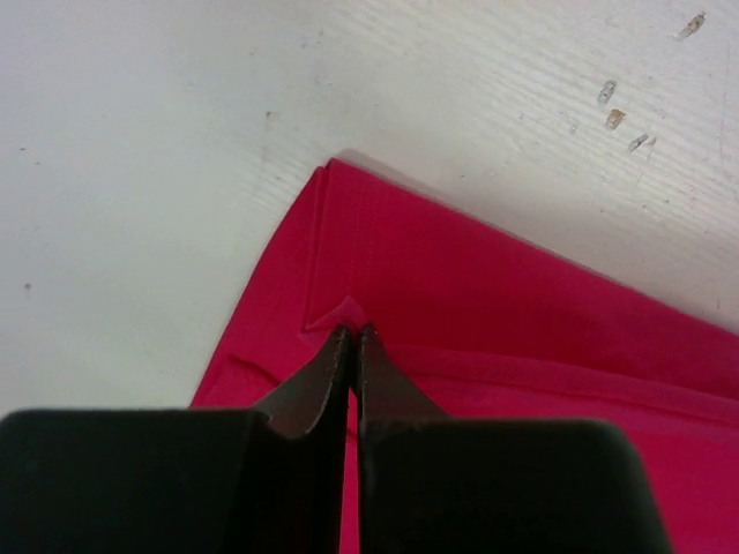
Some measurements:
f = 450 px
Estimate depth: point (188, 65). 195 mm
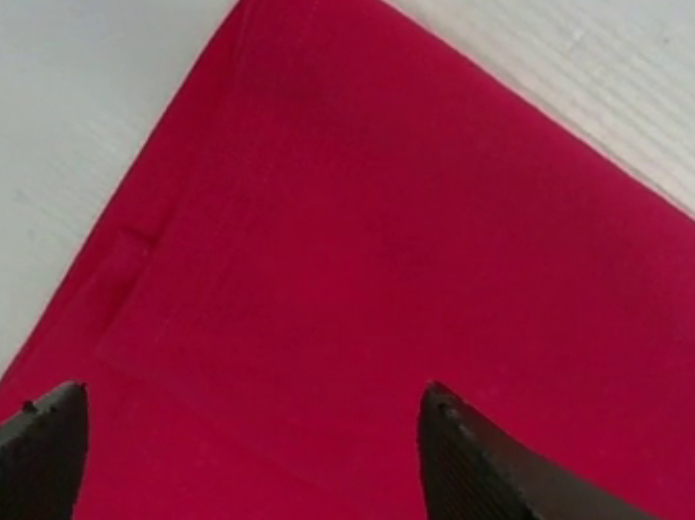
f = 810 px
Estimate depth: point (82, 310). 266 mm
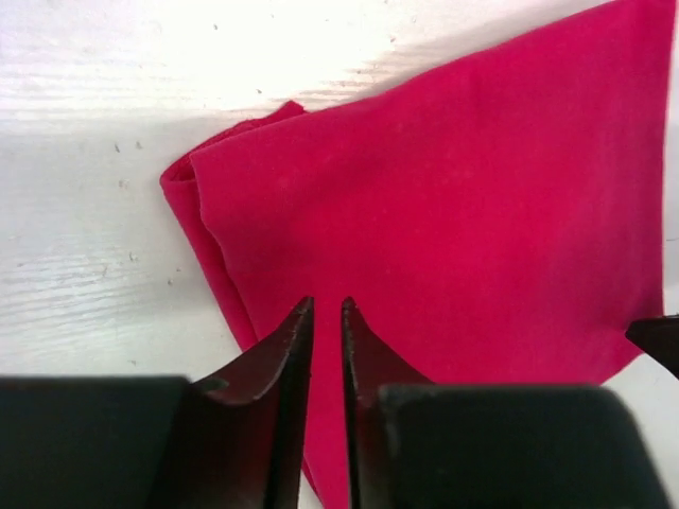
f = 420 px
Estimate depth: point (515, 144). 196 mm
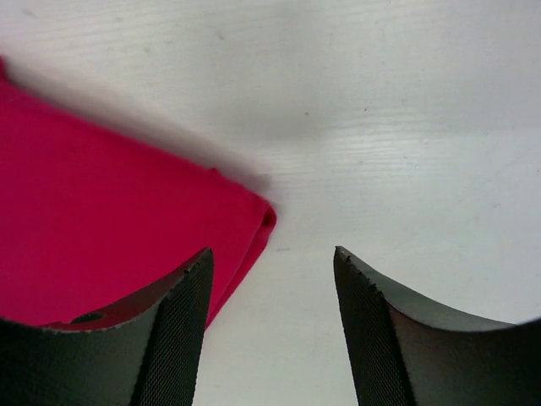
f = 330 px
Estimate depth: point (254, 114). 201 mm
